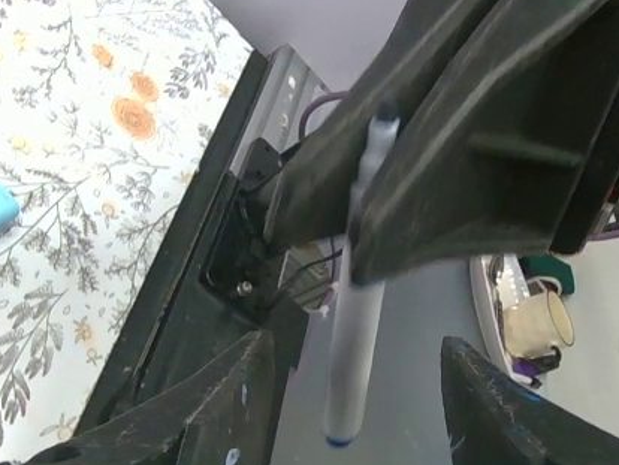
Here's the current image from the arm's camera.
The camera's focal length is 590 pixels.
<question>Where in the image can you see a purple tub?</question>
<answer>I don't see the purple tub anywhere in the frame.</answer>
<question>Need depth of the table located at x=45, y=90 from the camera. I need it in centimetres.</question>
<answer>About 43.4 cm.</answer>
